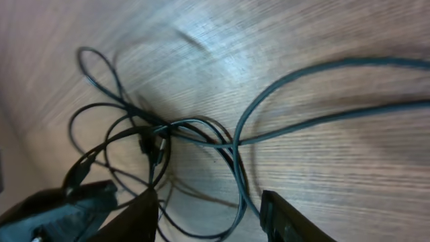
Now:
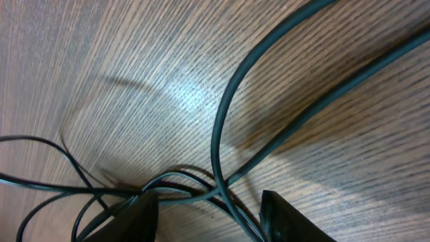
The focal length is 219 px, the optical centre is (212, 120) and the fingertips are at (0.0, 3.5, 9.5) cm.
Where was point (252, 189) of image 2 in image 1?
[253, 153]
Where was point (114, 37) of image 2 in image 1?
[199, 4]
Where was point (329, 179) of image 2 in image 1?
[307, 166]
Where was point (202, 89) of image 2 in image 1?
[250, 73]
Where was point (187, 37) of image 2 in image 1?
[257, 33]
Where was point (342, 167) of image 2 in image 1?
[320, 162]
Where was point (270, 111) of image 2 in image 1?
[290, 108]
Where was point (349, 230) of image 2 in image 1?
[303, 202]
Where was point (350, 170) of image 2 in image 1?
[323, 166]
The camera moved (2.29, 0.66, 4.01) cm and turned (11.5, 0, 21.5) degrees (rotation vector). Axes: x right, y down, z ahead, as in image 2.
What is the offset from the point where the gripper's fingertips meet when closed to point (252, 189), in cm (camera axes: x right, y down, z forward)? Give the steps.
Same point in image 1: (253, 153)
Lens distortion: small
Without the rotation = (253, 153) rotated by (-11.5, 0, -21.5) degrees = (273, 180)
Shift in x = 273 - 252 = 21 px
Pixels from centre = 273 - 212 = 61 px
Depth = (focal length * move right - pixels from centre * move ahead) / shift = (219 * 2.29 - 61 * 4.01) / 21 = (501.51 - 244.61) / 21 = 256.9 / 21 = 12.2 cm
Right of the camera = (x - centre x) * depth / focal length = (252 - 212) * 12.2 / 219 = 2.2 cm
Down from the camera = (y - centre y) * depth / focal length = (189 - 120) * 12.2 / 219 = 3.8 cm
From the fingertips = (right, down, depth) - fingertips = (2.2, 3.8, 12.2) - (0.0, 3.5, 9.5) = (2.2, 0.3, 2.7) cm
Between the fingers? no
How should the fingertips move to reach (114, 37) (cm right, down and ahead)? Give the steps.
Same point in image 1: (199, 4)
Lens distortion: small
Without the rotation = (199, 4) rotated by (-11.5, 0, -21.5) degrees = (169, 66)
Shift in x = 169 - 114 = 55 px
Pixels from centre = 169 - 212 = -43 px
Depth = (focal length * move right - pixels from centre * move ahead) / shift = (219 * 2.29 - (-43) * 4.01) / 55 = (501.51 - (-172.43)) / 55 = 673.94 / 55 = 12.3 cm
Right of the camera = (x - centre x) * depth / focal length = (114 - 212) * 12.3 / 219 = -5.5 cm
Down from the camera = (y - centre y) * depth / focal length = (37 - 120) * 12.3 / 219 = -4.7 cm
From the fingertips = (right, down, depth) - fingertips = (-5.5, -4.7, 12.3) - (0.0, 3.5, 9.5) = (-5.5, -8.2, 2.8) cm
Between the fingers? no
